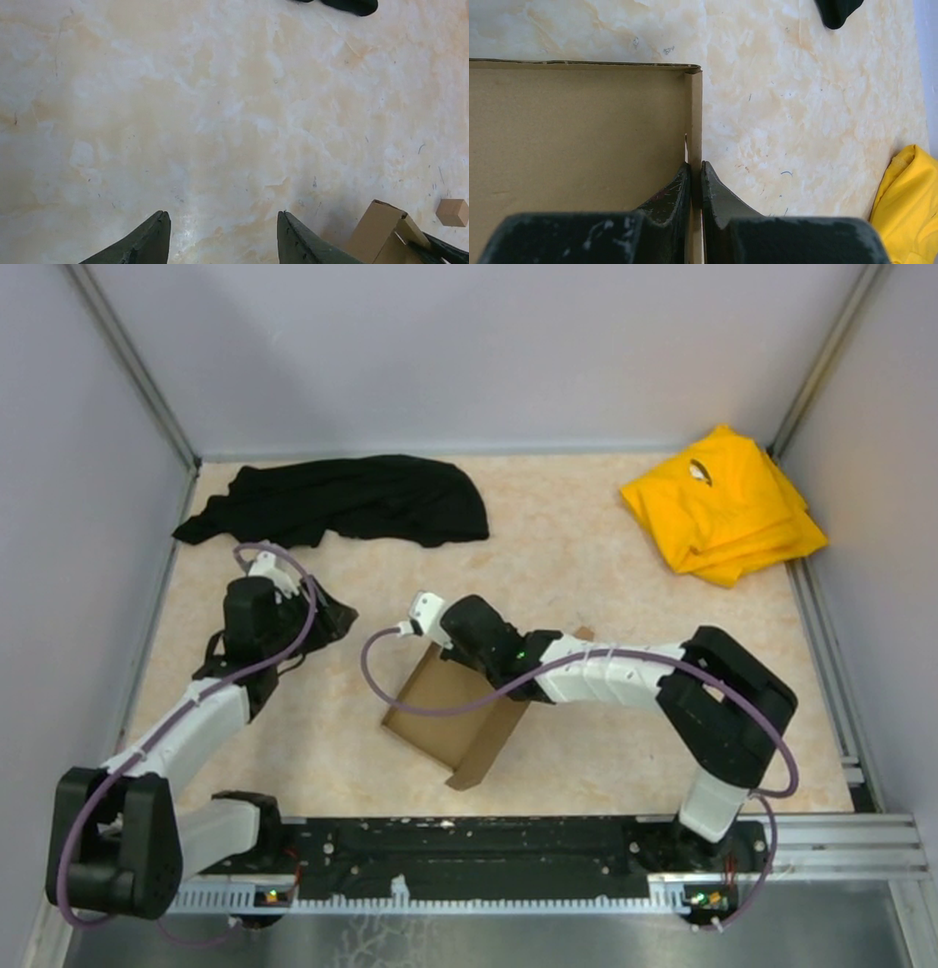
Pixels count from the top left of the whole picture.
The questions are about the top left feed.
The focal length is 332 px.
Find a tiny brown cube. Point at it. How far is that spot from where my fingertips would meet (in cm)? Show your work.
Where the fingertips would meet: pixel (222, 220), depth: about 14.9 cm
Tiny brown cube: pixel (454, 212), depth: about 39.2 cm
Ahead = object depth - fingertip depth = 39.2 - 14.9 = 24.3 cm
Right of the fingertips: about 27.8 cm
Down from the fingertips: about 2.2 cm
Distance = sqrt(ahead^2 + right^2 + down^2) = sqrt(24.3^2 + 27.8^2 + 2.2^2) = 37.0 cm
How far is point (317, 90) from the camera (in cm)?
31.4
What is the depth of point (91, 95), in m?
0.21
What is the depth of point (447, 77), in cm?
44.2
